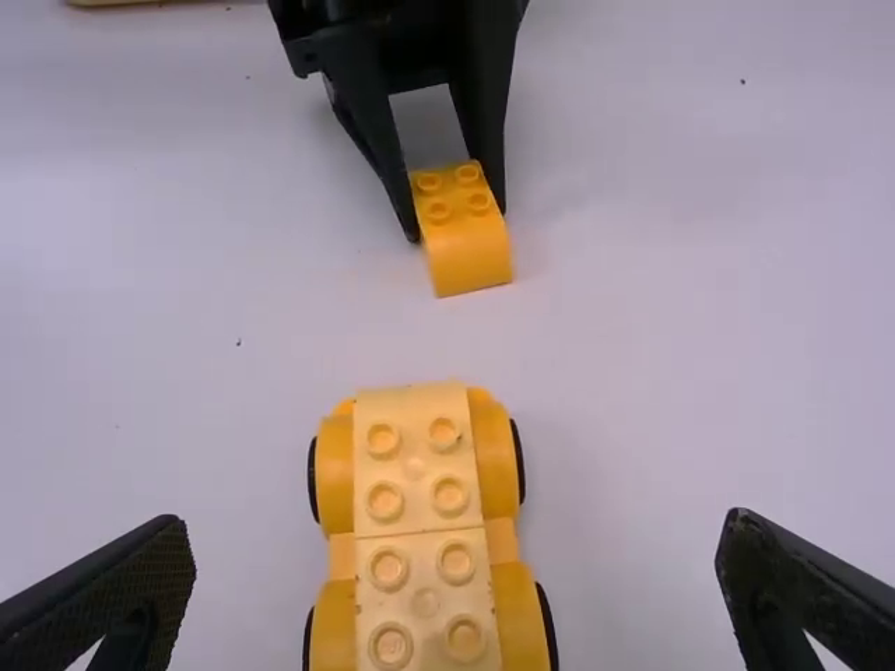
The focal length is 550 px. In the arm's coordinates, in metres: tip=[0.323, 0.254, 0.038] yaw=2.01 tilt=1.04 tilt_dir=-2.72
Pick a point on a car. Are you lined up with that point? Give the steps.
Car: at (420, 524)
Spot straight below the gripper: (451, 582)
Error right in the image ≈ -0.007 m
Error up in the image ≈ 0.013 m
Image right, in the arm's axes = (cos(yaw), sin(yaw)) = (cos(2.01), sin(2.01)) = (-0.425, 0.905)
Image up, in the arm's axes = (-sin(yaw), cos(yaw)) = (-0.905, -0.425)
Move = error right · image right + error up · image up = -0.007 · (-0.425, 0.905) + 0.013 · (-0.905, -0.425) = (-0.009, -0.012) m
Goal = tip + move = (0.323, 0.254) + (-0.009, -0.012) = (0.314, 0.242) m
Length of the move = √((-0.009)² + (-0.012)²) = 0.015 m
Lined up (within 0.02 m)? 0.015 < 0.02, so yes
